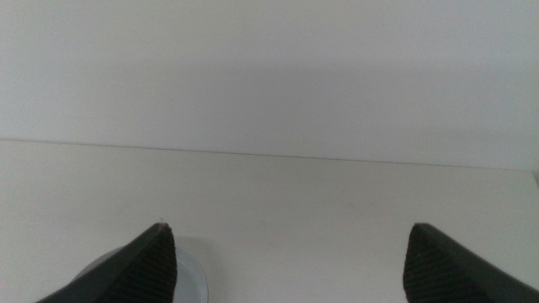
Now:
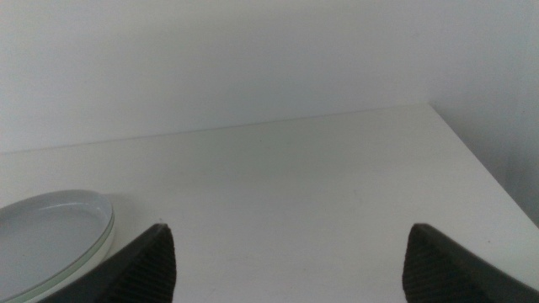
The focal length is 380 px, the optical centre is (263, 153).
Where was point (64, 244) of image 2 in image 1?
out of view
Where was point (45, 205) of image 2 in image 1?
hidden
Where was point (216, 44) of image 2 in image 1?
[312, 86]
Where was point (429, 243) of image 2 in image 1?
on the gripper
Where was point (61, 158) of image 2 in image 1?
[145, 168]
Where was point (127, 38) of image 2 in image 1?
[219, 69]
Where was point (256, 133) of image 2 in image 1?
[338, 176]
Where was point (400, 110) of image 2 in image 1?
[498, 175]
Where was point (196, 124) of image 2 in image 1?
[276, 151]
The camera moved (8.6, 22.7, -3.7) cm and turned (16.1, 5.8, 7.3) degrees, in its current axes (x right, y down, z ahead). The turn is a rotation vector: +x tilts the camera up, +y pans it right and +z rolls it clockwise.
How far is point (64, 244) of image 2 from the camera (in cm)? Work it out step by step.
In image 1: out of view, so can't triangulate
Estimated depth ≈ 42.0 cm
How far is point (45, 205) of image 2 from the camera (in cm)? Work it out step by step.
In image 1: hidden, so can't triangulate
Estimated depth ≈ 48.2 cm
